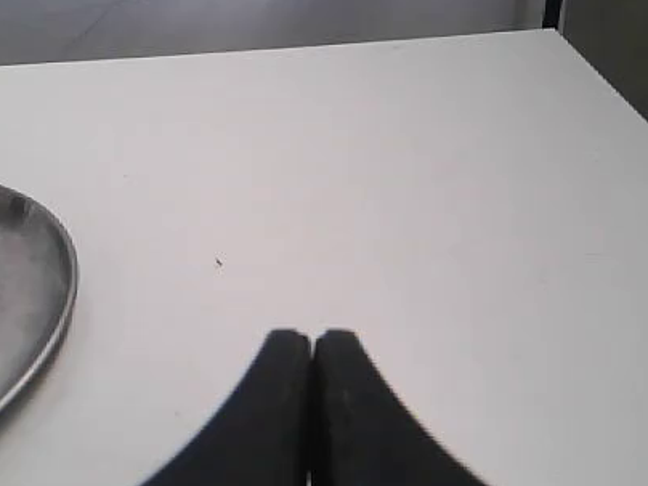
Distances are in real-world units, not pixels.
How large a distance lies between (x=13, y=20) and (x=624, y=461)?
1.017m

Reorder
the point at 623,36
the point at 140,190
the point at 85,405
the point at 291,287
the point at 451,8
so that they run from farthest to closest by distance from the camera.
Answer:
the point at 623,36
the point at 451,8
the point at 140,190
the point at 291,287
the point at 85,405

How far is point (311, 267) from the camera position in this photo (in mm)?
422

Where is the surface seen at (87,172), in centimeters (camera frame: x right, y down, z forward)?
(-15.2, -4.5, 50.4)

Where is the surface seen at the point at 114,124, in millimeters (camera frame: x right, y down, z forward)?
(-149, -85, 558)

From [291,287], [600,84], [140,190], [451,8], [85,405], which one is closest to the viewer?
[85,405]

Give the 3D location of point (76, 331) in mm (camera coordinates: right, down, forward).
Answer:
(-120, 43, 382)

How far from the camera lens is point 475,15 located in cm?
117.8

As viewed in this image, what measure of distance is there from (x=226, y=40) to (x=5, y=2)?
306mm

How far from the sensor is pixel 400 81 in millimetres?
611

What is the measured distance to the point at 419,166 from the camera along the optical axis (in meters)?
0.505

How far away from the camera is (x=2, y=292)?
1.297 feet

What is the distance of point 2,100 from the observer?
593 millimetres

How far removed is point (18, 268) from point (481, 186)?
27.1 cm

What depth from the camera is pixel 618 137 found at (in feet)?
1.754

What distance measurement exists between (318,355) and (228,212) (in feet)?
1.192

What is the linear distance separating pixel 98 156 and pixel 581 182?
0.310 metres

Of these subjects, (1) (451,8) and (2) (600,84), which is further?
(1) (451,8)

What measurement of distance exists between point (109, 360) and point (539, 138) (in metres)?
0.320

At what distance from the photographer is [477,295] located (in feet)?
1.318

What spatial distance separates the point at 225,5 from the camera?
1114mm

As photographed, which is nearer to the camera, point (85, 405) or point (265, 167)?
point (85, 405)
